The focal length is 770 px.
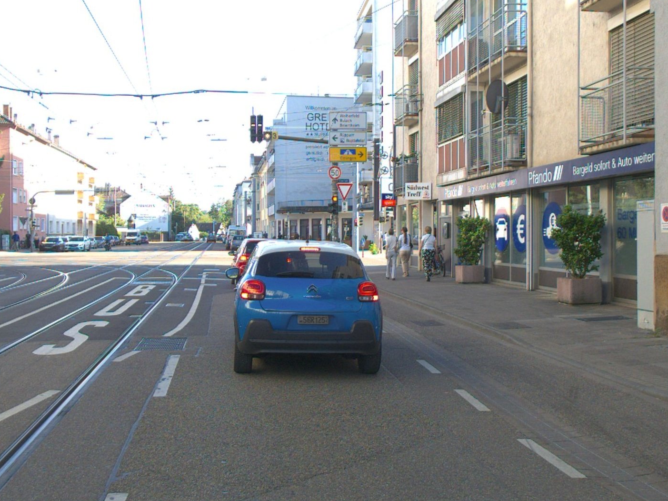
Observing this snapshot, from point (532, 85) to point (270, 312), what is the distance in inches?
523

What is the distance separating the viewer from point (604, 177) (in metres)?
15.6

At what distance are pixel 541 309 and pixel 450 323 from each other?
2.10m

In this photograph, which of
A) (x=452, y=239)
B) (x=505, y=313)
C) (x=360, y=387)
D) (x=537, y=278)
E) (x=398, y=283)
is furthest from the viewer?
(x=452, y=239)

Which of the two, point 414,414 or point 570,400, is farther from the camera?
point 570,400

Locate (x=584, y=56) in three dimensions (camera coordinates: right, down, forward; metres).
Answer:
(5.45, -4.01, 16.61)

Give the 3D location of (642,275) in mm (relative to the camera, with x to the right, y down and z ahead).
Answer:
(4781, 372, 11916)

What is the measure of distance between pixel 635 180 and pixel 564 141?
240 centimetres

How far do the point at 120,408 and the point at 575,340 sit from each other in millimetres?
6895

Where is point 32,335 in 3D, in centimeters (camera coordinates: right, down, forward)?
(-473, 128, 1209)

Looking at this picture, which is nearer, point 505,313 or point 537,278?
point 505,313

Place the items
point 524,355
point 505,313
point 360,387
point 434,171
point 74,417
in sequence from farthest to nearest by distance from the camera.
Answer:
point 434,171 → point 505,313 → point 524,355 → point 360,387 → point 74,417

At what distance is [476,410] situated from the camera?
7.12 m

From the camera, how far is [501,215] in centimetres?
2189

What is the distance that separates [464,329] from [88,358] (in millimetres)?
6310

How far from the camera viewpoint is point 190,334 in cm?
1221

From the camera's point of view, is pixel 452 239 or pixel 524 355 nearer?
pixel 524 355

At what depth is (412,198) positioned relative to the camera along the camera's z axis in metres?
28.7

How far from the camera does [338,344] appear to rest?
8.18 meters

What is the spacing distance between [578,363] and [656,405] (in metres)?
2.29

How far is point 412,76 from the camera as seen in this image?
31.8m

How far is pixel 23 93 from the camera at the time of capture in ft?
73.4

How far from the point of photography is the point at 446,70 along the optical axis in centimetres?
2468
